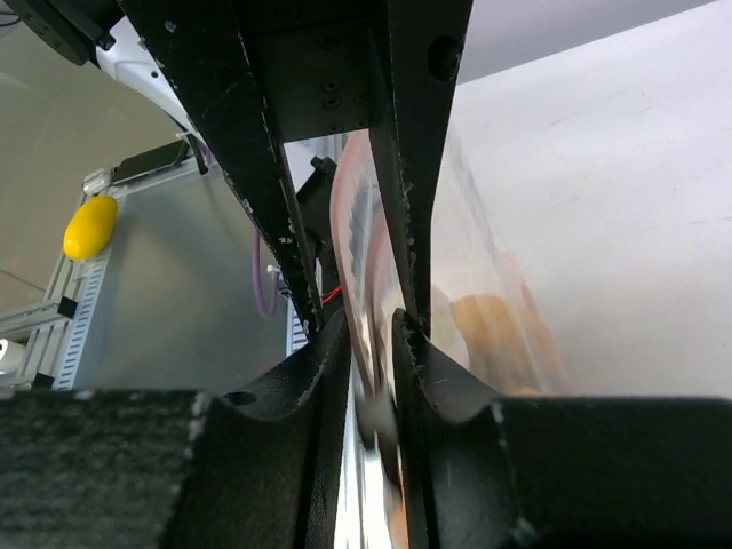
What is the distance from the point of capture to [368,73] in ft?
0.410

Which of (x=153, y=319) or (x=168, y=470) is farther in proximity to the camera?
(x=153, y=319)

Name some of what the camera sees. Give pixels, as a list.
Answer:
- thin pinkish-red zipper strip [345, 212]

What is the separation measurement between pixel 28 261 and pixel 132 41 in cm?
103.5

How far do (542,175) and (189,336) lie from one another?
0.490 metres

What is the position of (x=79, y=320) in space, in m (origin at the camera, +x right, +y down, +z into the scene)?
(-0.440, 0.066, 0.668)

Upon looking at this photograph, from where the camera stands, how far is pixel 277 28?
11.4 centimetres

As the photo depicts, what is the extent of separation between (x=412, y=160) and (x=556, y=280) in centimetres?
38.6

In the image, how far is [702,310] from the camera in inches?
15.74

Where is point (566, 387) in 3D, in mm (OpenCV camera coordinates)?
(179, 100, 406)

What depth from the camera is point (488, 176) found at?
0.554 meters

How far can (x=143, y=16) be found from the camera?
93 mm

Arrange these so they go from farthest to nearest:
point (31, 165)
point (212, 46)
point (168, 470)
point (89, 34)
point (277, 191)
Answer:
point (31, 165) > point (89, 34) > point (277, 191) > point (212, 46) > point (168, 470)

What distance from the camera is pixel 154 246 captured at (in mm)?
701

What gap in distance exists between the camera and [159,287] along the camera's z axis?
65.3cm

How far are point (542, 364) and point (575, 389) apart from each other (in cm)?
3.6

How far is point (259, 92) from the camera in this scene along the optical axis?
0.107 meters

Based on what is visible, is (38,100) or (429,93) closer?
(429,93)
